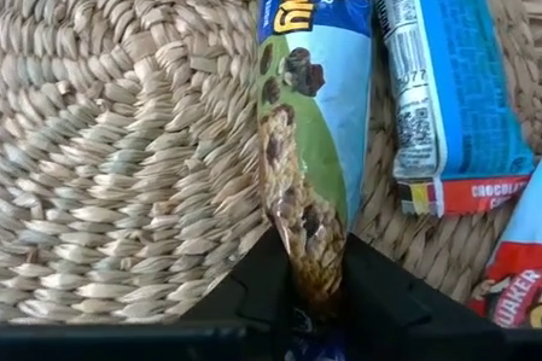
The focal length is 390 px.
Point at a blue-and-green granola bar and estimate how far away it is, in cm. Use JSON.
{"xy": [308, 141], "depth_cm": 9.2}
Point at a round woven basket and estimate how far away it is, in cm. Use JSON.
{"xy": [74, 141], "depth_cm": 12.1}
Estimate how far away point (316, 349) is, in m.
0.089
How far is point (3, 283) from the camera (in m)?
0.110
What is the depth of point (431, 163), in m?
0.104
